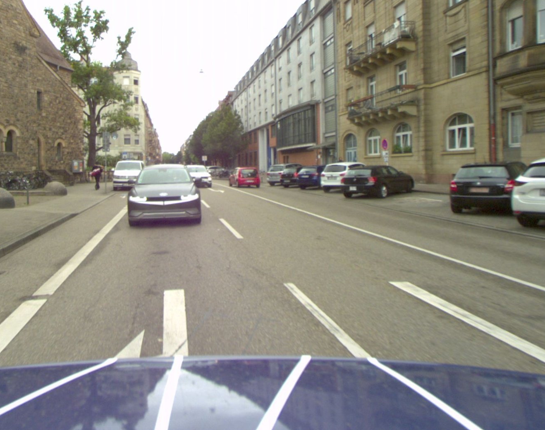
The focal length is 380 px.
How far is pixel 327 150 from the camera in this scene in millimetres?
37461

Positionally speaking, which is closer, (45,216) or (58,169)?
(45,216)

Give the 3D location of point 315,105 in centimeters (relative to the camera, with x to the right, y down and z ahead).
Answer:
(375, -1079, 3805)

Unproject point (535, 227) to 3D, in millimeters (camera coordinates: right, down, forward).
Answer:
(5839, 187, 10707)

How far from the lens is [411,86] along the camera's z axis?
74.9ft

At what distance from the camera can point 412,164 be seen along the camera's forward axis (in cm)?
2429

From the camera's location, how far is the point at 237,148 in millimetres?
64307

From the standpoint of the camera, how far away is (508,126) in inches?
744

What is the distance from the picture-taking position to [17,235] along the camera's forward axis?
7736 mm

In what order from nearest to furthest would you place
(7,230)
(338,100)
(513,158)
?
(7,230)
(513,158)
(338,100)

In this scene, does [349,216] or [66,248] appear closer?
[66,248]

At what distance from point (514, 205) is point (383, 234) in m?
2.84

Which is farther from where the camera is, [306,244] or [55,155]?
[55,155]

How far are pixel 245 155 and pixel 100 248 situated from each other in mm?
65925

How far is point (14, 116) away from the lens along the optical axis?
20.2 metres

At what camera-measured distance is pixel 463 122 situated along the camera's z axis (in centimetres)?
2260

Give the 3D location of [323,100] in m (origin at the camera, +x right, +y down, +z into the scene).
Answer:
(4.35, -10.89, 36.69)

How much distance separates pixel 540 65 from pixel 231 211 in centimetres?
1254

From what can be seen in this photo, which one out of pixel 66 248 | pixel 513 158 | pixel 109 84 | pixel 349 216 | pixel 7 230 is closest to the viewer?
pixel 66 248

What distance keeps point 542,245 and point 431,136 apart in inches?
567

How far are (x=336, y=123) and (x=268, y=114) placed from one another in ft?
79.8

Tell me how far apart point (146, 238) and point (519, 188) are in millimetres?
8521

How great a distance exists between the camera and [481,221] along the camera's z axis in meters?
12.5
